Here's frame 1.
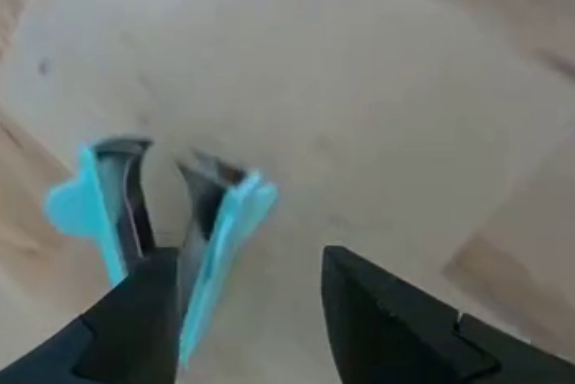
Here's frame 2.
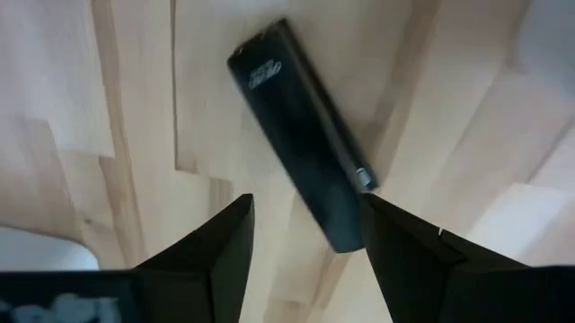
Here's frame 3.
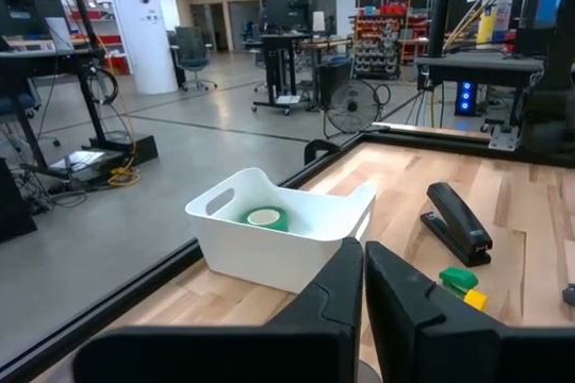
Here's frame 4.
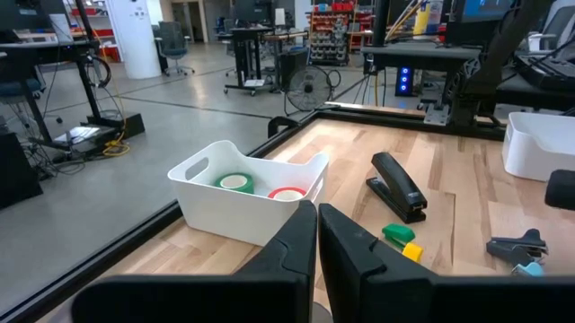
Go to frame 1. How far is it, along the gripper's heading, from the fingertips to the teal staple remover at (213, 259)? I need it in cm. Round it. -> 2 cm more.
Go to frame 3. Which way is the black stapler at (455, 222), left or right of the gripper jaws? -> Right, that's it.
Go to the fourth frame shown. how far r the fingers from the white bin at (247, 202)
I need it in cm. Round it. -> Distance is 24 cm.
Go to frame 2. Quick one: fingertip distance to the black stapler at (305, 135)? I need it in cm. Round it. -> That's about 4 cm.
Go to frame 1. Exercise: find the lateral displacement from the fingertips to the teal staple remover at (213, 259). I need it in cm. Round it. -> Roughly 1 cm left for the teal staple remover at (213, 259).
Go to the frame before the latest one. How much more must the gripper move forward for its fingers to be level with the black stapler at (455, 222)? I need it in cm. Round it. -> 29 cm from the fingertips.
